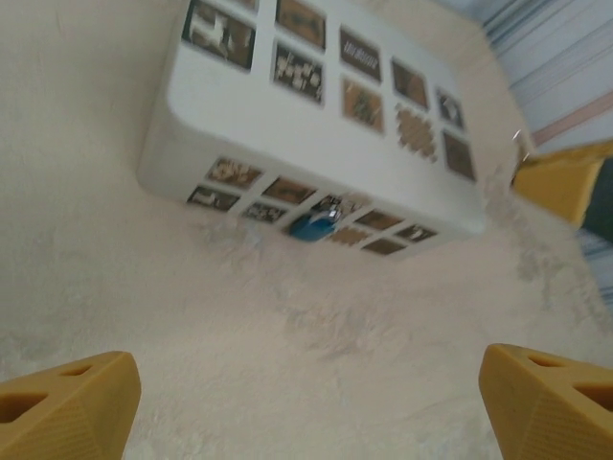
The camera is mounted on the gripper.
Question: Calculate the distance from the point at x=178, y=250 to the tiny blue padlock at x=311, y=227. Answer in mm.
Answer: Approximately 90 mm

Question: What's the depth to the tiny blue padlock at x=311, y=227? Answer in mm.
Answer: Approximately 263 mm

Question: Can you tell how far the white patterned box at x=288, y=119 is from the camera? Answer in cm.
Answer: Approximately 21.1 cm

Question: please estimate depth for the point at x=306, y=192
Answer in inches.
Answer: Approximately 9.2 in

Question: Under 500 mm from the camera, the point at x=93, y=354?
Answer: Yes

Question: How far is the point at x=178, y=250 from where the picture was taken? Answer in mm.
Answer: Approximately 238 mm

